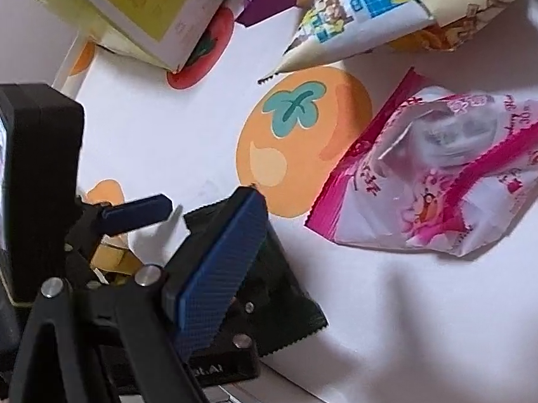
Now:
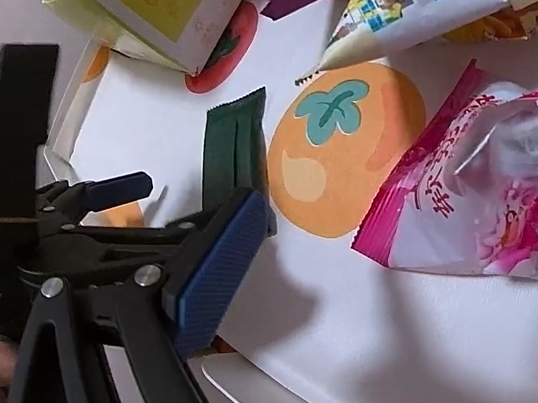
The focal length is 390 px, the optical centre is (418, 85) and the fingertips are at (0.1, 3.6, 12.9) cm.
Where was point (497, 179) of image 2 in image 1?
[416, 166]
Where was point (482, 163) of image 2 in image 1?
[406, 153]
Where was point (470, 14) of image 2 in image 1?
[400, 30]
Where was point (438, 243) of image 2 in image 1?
[372, 220]
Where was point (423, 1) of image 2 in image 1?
[361, 19]
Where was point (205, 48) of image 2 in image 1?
[186, 48]
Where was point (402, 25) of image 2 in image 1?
[343, 38]
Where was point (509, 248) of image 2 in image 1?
[429, 226]
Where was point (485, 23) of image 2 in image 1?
[421, 36]
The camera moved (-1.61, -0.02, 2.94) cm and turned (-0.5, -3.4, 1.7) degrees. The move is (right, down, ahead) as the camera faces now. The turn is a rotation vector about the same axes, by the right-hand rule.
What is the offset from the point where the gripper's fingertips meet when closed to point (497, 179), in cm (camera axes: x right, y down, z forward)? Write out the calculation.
Match in image 1: (416, 166)
Lens distortion: small
Corrected for the turn = (416, 166) rotated by (0.5, 3.4, -1.7) degrees = (441, 162)
Disparity in x = 441 - 497 = -56 px
Pixels from centre = 441 - 418 = 23 px
Depth = (focal length * move right - pixels from centre * move ahead) / disparity = (390 * (-1.61) - 23 * 2.94) / (-56) = (-627.9 - 67.62) / (-56) = -695.52 / (-56) = 12.4 cm
Right of the camera = (x - centre x) * depth / focal length = (497 - 418) * 12.4 / 390 = 2.5 cm
Down from the camera = (y - centre y) * depth / focal length = (179 - 85) * 12.4 / 390 = 3.0 cm
From the fingertips = (right, down, depth) - fingertips = (2.5, 3.0, 12.4) - (0.1, 3.6, 12.9) = (2.4, -0.6, -0.5) cm
Between the fingers? maybe
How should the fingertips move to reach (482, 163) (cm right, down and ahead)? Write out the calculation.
Match in image 1: (406, 153)
Lens distortion: small
Corrected for the turn = (406, 153) rotated by (0.5, 3.4, -1.7) degrees = (431, 149)
Disparity in x = 431 - 482 = -51 px
Pixels from centre = 431 - 418 = 13 px
Depth = (focal length * move right - pixels from centre * move ahead) / disparity = (390 * (-1.61) - 13 * 2.94) / (-51) = (-627.9 - 38.22) / (-51) = -666.12 / (-51) = 13.1 cm
Right of the camera = (x - centre x) * depth / focal length = (482 - 418) * 13.1 / 390 = 2.1 cm
Down from the camera = (y - centre y) * depth / focal length = (163 - 85) * 13.1 / 390 = 2.6 cm
From the fingertips = (right, down, depth) - fingertips = (2.1, 2.6, 13.1) - (0.1, 3.6, 12.9) = (2.0, -1.0, 0.2) cm
Between the fingers? maybe
